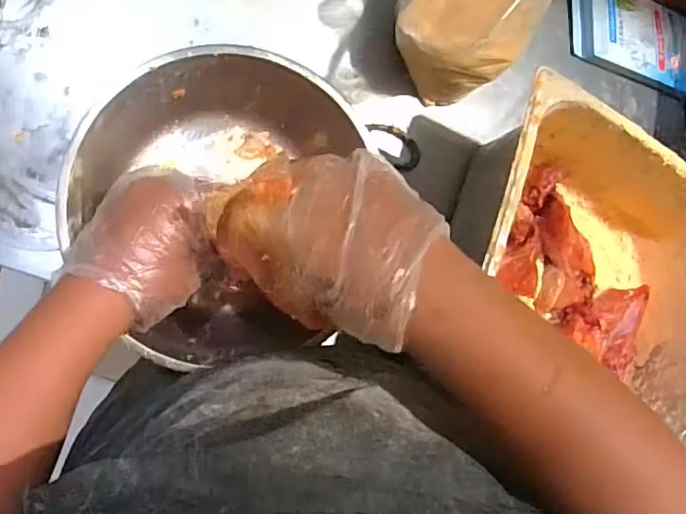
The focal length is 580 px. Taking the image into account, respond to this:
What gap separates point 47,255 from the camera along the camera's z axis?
1.490 ft

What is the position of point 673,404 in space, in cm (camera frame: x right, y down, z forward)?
(36.1, 15.0, 53.5)

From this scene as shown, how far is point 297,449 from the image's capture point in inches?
10.40

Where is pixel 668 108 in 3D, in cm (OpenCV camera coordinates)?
(43.8, -19.9, 66.5)

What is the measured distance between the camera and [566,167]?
570 millimetres

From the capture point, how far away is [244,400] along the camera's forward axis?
33.3cm

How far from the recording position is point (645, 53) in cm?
62.8

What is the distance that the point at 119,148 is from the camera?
0.44 metres

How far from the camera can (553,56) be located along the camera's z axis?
0.63 meters

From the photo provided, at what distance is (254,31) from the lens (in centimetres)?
50.9

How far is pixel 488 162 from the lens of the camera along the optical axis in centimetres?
55.9

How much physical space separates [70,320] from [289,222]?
0.16m

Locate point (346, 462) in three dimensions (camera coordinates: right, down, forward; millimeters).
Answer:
(3, 100, 270)

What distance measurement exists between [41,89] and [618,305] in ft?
2.03
